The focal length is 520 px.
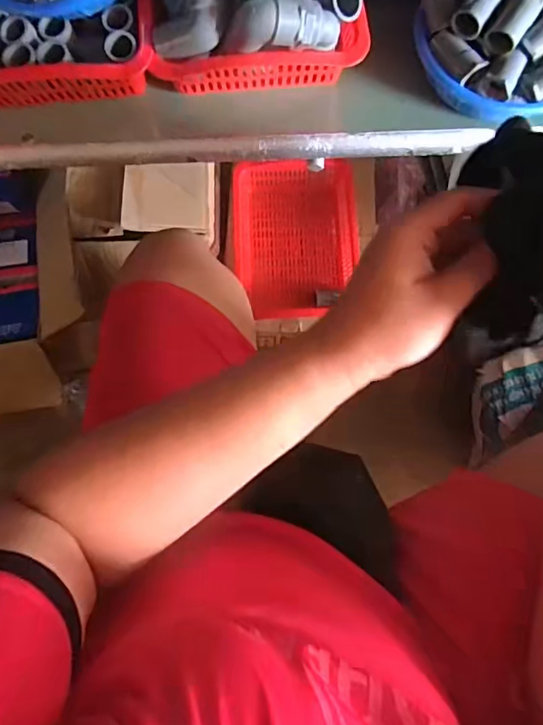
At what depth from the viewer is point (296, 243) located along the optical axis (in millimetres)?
899

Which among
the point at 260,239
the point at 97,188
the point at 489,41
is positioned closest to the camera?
the point at 489,41

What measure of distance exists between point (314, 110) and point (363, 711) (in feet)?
1.637

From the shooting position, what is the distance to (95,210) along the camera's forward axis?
81.0 centimetres

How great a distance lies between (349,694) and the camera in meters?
0.289

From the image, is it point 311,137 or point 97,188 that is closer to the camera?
point 311,137

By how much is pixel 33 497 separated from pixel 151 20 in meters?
0.402

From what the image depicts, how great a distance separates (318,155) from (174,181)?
0.394 metres

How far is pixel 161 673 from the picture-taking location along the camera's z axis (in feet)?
0.773

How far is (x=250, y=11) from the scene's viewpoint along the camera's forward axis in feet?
1.245

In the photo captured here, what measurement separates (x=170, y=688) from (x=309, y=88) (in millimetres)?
489

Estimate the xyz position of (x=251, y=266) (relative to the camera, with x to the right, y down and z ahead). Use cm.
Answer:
(-3.5, -17.4, 90.7)

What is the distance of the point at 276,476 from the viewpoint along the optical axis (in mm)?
518

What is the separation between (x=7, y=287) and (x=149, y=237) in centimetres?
36.9

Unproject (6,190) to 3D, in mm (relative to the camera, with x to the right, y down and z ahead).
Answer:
(-419, -276, 799)

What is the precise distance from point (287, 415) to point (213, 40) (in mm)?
327

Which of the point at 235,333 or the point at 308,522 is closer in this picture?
the point at 308,522

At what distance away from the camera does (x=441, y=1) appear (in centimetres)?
41.9

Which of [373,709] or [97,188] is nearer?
[373,709]

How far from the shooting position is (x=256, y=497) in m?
0.523

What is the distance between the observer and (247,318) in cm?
63.1

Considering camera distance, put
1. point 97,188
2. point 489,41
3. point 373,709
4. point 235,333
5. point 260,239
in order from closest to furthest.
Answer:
1. point 373,709
2. point 489,41
3. point 235,333
4. point 97,188
5. point 260,239

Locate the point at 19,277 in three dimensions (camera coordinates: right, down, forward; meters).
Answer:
(-0.416, -0.145, 0.854)
